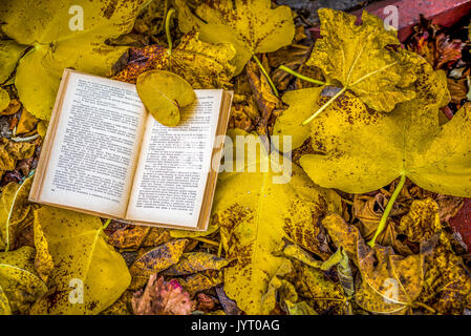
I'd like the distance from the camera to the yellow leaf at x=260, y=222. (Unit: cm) 68.6
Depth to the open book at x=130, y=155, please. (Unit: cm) 70.7
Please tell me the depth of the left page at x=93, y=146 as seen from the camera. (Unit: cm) 69.7
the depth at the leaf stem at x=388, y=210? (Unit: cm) 68.9
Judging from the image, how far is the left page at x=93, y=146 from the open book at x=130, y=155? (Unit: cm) 4.6
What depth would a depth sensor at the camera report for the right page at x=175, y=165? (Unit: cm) 70.2
